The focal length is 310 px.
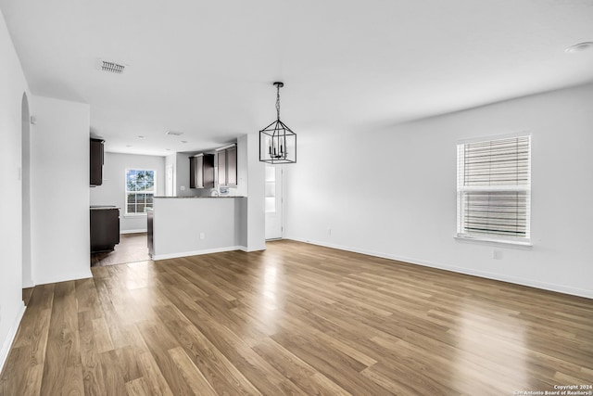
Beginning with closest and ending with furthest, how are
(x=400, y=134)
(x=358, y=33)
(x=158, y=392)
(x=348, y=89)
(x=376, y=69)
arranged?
1. (x=158, y=392)
2. (x=358, y=33)
3. (x=376, y=69)
4. (x=348, y=89)
5. (x=400, y=134)

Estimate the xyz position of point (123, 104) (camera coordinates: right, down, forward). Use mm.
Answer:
(-2381, -1289, 4211)

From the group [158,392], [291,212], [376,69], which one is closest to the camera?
[158,392]

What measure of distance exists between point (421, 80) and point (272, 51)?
171 centimetres

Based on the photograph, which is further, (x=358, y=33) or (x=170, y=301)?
(x=170, y=301)

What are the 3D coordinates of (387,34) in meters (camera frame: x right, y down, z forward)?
(0.72, -1.29, 2.42)

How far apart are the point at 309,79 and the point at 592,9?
2.26 metres

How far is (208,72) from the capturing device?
10.3 feet

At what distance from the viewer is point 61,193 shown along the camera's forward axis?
404 centimetres

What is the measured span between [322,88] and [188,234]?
381 centimetres

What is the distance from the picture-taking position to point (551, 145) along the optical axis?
3744 millimetres

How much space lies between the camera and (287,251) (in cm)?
625

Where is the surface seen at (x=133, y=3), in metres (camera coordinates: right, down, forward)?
(-1.07, -1.28, 2.01)

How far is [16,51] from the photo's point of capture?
2.68 metres

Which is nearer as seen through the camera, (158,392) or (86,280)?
(158,392)

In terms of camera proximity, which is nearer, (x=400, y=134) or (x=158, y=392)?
(x=158, y=392)

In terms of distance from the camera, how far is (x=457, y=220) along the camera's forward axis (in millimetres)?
4641

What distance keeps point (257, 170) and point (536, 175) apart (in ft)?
15.1

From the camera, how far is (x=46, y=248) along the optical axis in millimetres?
3986

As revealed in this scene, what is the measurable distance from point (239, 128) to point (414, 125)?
10.2 ft

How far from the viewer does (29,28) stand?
2312 mm

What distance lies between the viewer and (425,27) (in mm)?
2312

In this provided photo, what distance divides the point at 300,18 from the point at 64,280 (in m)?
4.38
